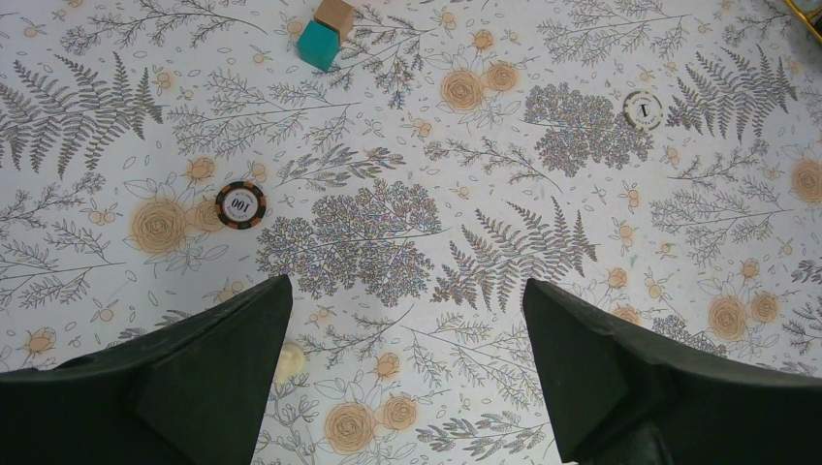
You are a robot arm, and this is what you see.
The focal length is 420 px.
- If the round token located at (240, 199) slid sideways at a constant speed, which way, right or left, would get it out of the photo sooner?
- Left.
- Nudging the teal cube located at (318, 44) sideways with fingers on its right side in the camera's view: toward the gripper or away from the gripper?
- Away from the gripper.
